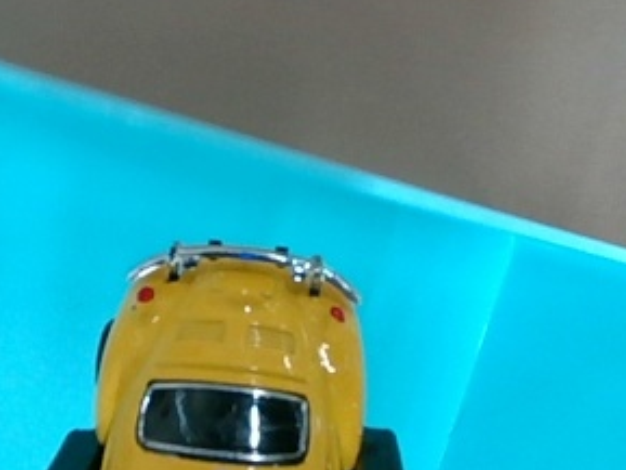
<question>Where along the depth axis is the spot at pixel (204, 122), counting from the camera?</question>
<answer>Its depth is about 0.277 meters.</answer>
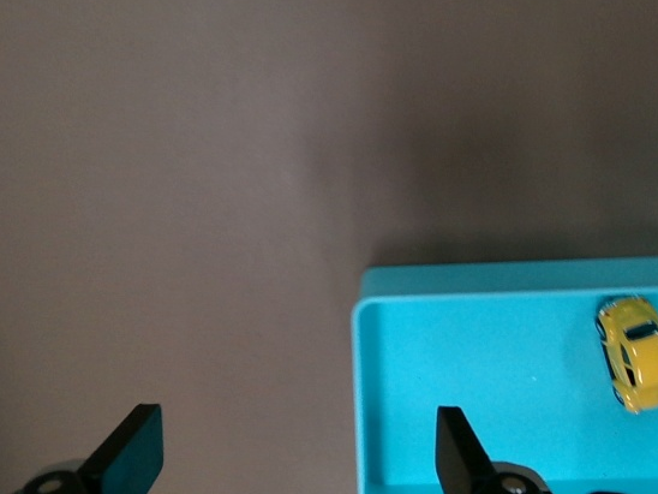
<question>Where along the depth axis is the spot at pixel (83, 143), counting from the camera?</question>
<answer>Its depth is about 0.380 meters.</answer>
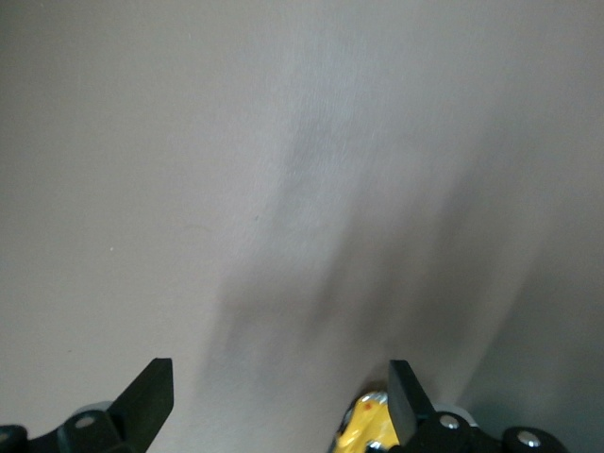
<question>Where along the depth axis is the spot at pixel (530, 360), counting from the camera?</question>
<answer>Its depth is about 0.201 meters.</answer>
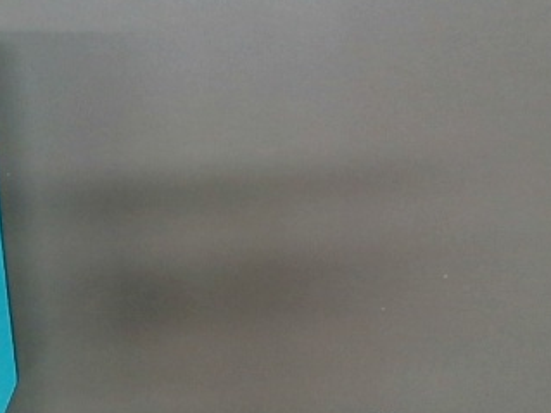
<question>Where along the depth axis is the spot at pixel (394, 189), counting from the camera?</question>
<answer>Its depth is about 0.542 meters.</answer>
